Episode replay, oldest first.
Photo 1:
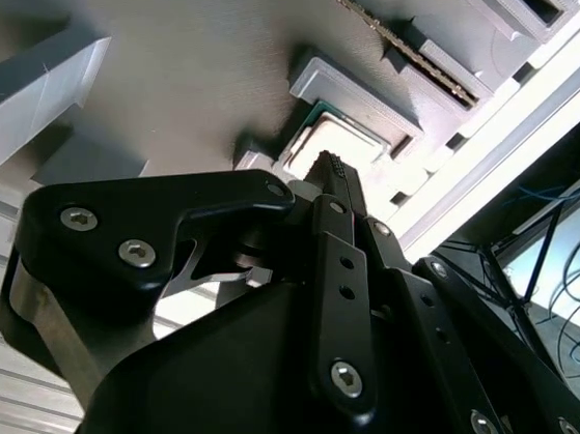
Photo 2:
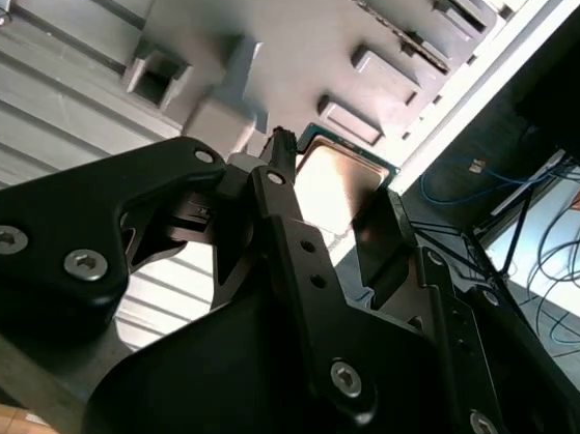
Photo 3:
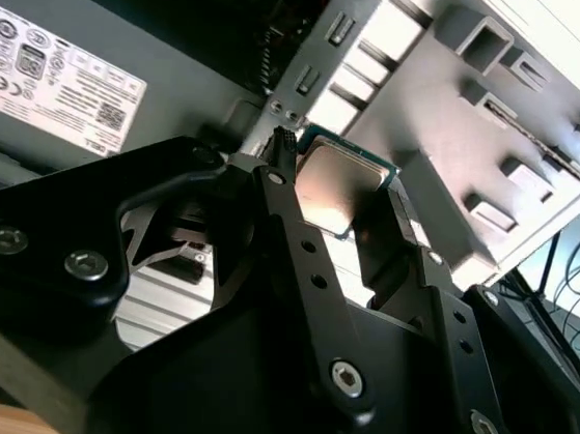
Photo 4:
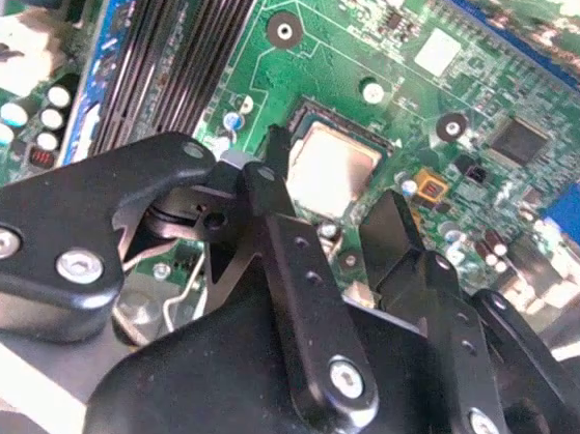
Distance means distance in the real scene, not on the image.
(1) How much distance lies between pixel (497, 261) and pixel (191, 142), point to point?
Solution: about 0.150 meters
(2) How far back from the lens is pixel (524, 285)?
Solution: about 0.201 meters
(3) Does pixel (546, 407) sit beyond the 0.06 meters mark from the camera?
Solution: yes
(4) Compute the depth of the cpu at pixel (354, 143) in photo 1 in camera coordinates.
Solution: about 0.170 meters
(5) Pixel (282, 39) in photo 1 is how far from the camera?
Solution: about 0.156 meters
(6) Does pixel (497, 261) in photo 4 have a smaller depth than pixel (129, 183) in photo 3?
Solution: no
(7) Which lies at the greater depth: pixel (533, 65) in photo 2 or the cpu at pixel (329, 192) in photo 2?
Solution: pixel (533, 65) in photo 2
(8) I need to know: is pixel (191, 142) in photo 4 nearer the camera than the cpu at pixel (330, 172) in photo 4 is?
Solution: yes
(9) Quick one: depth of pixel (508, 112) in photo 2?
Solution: about 1.230 meters
